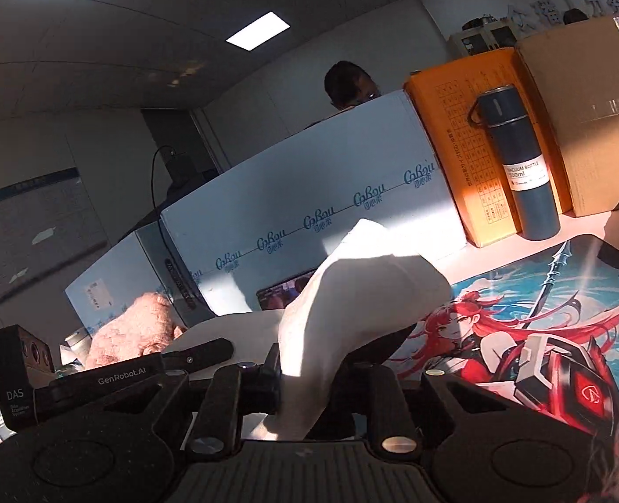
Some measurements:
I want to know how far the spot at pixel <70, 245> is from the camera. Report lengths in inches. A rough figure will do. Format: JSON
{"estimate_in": 78}
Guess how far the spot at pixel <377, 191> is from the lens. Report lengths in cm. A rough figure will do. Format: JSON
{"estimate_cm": 49}
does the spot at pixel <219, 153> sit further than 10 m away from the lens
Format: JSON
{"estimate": false}
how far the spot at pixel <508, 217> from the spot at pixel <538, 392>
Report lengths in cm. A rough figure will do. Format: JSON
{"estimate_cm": 34}
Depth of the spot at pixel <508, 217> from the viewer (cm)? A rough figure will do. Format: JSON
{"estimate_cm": 45}
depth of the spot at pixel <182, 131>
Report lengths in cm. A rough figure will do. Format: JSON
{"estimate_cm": 379}
